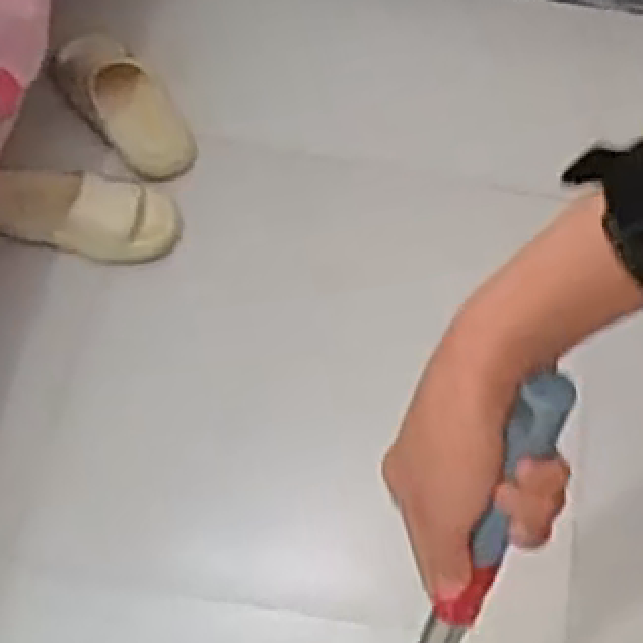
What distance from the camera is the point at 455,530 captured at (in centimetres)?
48.1

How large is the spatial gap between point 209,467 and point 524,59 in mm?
732

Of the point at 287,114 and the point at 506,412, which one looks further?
the point at 287,114

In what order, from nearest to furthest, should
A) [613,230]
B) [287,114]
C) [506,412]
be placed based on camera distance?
1. [613,230]
2. [506,412]
3. [287,114]

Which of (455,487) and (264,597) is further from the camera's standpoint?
(264,597)

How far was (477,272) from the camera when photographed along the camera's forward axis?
157.4cm

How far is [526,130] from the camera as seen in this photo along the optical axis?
159.5 cm

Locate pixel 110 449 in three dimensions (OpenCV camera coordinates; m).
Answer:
(-0.260, 0.157, 1.469)

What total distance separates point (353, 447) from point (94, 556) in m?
0.35

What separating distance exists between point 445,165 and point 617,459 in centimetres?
46.2

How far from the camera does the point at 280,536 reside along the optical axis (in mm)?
1488

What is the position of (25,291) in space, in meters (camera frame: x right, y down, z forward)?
(-0.365, -0.038, 1.470)

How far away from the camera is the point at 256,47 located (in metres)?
1.65

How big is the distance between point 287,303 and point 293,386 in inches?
4.27

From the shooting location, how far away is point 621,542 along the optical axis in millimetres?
1386

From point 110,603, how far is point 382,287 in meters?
0.52

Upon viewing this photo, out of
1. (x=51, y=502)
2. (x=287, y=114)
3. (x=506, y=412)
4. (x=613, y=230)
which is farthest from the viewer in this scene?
(x=287, y=114)

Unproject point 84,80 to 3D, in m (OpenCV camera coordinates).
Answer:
(-0.312, -0.318, 1.553)

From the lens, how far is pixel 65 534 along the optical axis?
142.7 cm

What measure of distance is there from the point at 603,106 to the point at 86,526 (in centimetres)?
88.2

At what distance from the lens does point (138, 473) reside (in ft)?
4.84

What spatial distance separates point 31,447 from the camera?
1.44 m
